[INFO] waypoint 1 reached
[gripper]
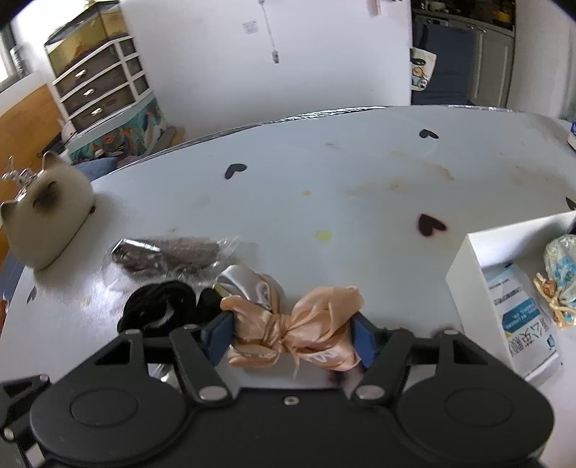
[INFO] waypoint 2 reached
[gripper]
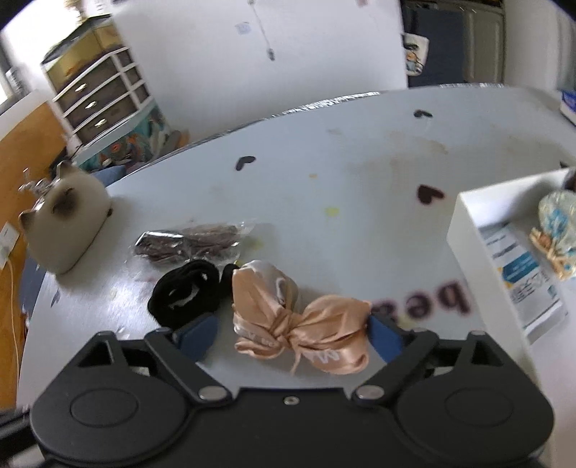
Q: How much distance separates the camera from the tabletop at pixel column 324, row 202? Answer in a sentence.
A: Seen from the camera, the tabletop at pixel column 324, row 202 lies at a depth of 254 millimetres.
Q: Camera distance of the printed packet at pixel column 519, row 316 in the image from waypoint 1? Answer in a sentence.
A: In camera coordinates, the printed packet at pixel column 519, row 316 in the image from waypoint 1 has a depth of 134 millimetres.
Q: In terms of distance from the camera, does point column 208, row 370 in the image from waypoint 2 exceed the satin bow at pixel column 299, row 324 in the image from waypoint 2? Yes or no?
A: yes
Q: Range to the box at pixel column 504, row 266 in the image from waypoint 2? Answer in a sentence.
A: The camera depth at the box at pixel column 504, row 266 in the image from waypoint 2 is 153 millimetres.
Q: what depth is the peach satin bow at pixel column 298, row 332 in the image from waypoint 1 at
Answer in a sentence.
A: The peach satin bow at pixel column 298, row 332 in the image from waypoint 1 sits 128 millimetres from the camera.
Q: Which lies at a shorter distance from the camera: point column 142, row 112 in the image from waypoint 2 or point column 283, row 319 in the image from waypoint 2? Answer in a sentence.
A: Comparing point column 142, row 112 in the image from waypoint 2 with point column 283, row 319 in the image from waypoint 2, the nearer to the camera is point column 283, row 319 in the image from waypoint 2.
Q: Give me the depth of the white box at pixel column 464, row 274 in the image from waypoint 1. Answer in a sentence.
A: The white box at pixel column 464, row 274 in the image from waypoint 1 has a depth from the camera of 146 millimetres.
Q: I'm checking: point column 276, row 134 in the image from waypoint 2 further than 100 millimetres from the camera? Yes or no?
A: yes
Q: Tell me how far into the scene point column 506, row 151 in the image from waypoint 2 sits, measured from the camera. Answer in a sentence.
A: Judging by eye, point column 506, row 151 in the image from waypoint 2 is 238 millimetres from the camera.
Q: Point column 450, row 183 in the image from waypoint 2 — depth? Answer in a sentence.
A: The camera depth at point column 450, row 183 in the image from waypoint 2 is 231 millimetres.
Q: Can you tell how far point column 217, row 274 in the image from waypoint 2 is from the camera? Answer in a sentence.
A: Point column 217, row 274 in the image from waypoint 2 appears at a camera distance of 205 millimetres.
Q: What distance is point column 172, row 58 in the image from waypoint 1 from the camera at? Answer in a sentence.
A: Measured from the camera, point column 172, row 58 in the image from waypoint 1 is 823 millimetres away.
